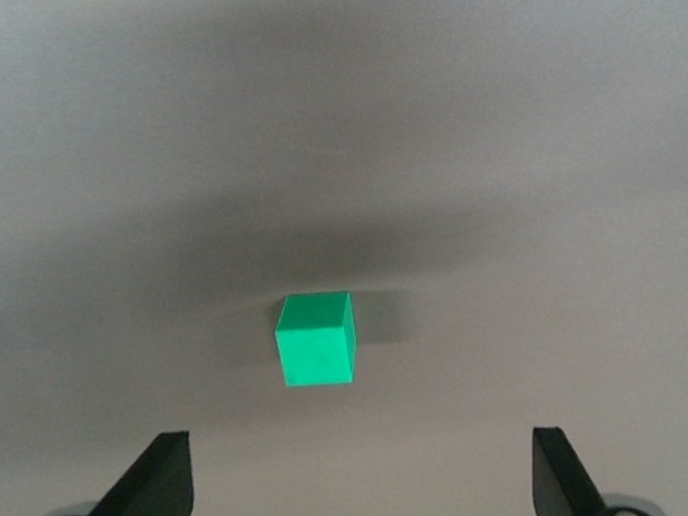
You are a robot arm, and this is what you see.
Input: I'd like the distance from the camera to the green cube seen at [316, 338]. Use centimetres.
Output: It's about 29.3 centimetres away.
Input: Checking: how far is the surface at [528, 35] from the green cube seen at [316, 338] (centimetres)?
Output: Just about 17.5 centimetres.
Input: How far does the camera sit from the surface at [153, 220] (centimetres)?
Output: Close to 30.8 centimetres.
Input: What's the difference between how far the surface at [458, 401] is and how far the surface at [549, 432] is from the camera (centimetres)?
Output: That's about 20.6 centimetres.
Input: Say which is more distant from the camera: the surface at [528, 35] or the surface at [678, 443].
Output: the surface at [678, 443]
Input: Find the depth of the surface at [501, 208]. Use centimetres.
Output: It's roughly 28.6 centimetres from the lens.
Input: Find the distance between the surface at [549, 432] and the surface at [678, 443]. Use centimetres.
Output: Best guess: 27.1 centimetres.
